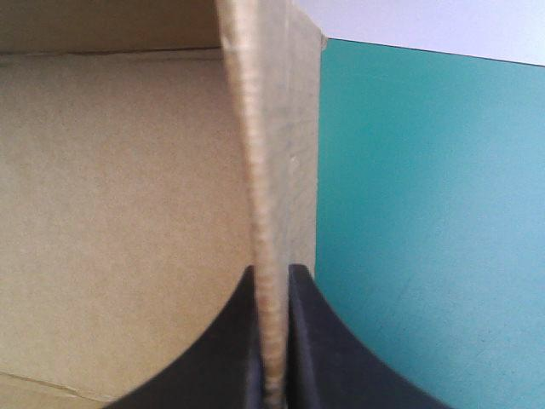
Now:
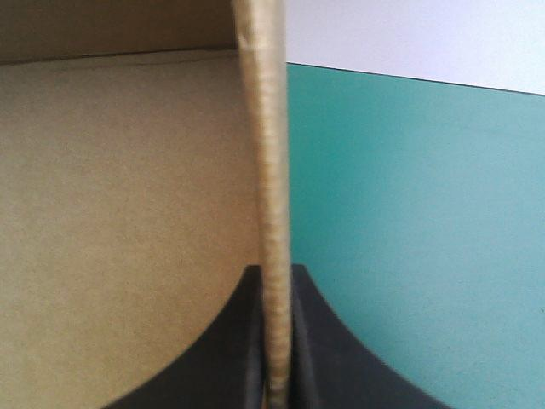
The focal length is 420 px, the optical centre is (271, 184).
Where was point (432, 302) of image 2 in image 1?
[505, 268]
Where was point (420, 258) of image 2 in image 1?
[496, 228]
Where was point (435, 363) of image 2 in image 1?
[505, 321]
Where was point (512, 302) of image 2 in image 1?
out of view
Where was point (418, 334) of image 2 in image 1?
[490, 295]
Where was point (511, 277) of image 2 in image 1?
out of view
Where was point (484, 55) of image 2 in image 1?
out of view
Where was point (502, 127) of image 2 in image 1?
out of view
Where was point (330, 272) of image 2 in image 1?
[406, 235]
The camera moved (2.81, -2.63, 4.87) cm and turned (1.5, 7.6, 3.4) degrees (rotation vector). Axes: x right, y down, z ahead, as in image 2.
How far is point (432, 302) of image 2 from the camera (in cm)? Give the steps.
Match in image 1: (505, 268)
Lens distortion: small
Corrected for the turn = (505, 268) rotated by (-1.5, -7.6, -3.4) degrees = (442, 262)
Shift in y = 262 - 302 = -40 px
Pixels from centre = 262 - 184 = 78 px
Depth = (focal length * move down - pixels from centre * move ahead) / shift = (420 * (-2.63) - 78 * 4.87) / (-40) = (-1104.6 - 379.86) / (-40) = -1484.46 / (-40) = 37.1 cm
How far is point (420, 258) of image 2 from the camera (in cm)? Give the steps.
Match in image 1: (496, 228)
Lens distortion: small
Corrected for the turn = (496, 228) rotated by (-1.5, -7.6, -3.4) degrees = (432, 225)
Shift in y = 225 - 258 = -33 px
Pixels from centre = 225 - 184 = 41 px
Depth = (focal length * move down - pixels from centre * move ahead) / shift = (420 * (-2.63) - 41 * 4.87) / (-33) = (-1104.6 - 199.67) / (-33) = -1304.27 / (-33) = 39.5 cm
